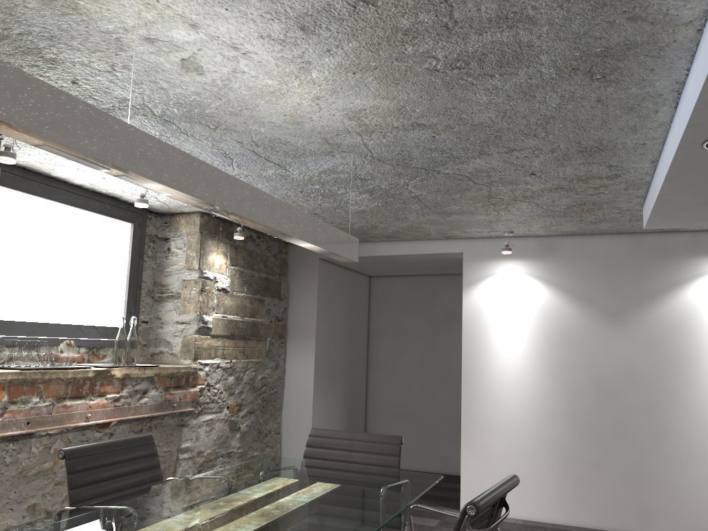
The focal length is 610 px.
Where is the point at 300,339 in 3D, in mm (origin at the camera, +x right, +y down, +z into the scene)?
(-475, 653, 5436)

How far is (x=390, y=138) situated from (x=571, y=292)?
8.50 ft

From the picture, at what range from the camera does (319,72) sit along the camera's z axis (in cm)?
207

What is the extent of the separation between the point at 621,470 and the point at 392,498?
9.58ft

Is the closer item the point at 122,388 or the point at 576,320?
the point at 122,388

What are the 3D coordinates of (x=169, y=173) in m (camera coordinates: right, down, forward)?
(-0.48, -0.24, 1.59)

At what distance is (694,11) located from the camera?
1.63 metres

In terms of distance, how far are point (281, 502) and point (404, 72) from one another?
1498mm

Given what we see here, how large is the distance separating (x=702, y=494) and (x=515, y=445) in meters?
1.26

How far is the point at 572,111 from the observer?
2.33m

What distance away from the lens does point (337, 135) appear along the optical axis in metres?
2.69

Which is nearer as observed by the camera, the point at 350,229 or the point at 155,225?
the point at 155,225

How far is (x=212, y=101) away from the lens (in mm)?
2353

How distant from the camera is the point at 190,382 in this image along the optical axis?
4.14 meters

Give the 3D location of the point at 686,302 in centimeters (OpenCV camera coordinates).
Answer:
(238, 26, 438)

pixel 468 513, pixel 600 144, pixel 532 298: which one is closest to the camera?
pixel 468 513

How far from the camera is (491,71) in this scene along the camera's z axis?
6.64ft

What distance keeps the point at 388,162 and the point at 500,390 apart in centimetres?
246

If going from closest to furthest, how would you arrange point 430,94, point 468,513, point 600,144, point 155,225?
point 468,513
point 430,94
point 600,144
point 155,225

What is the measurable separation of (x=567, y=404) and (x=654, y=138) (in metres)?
2.55

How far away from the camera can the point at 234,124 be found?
259 centimetres

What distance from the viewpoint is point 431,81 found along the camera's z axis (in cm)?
212
